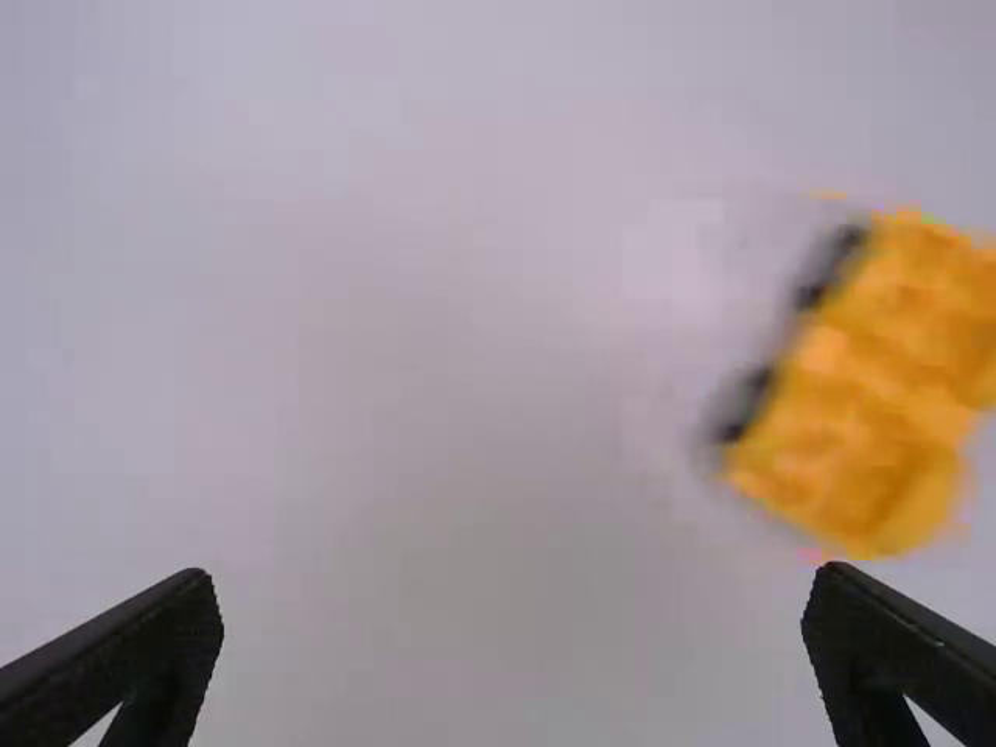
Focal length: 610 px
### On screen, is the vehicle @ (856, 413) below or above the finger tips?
In the picture, the vehicle @ (856, 413) is above the finger tips.

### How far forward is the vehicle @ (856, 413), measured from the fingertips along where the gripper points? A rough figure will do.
8 cm ahead.

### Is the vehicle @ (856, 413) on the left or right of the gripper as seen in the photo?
Hmm, right.

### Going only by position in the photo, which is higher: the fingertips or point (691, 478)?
Point (691, 478) is higher in the photo.

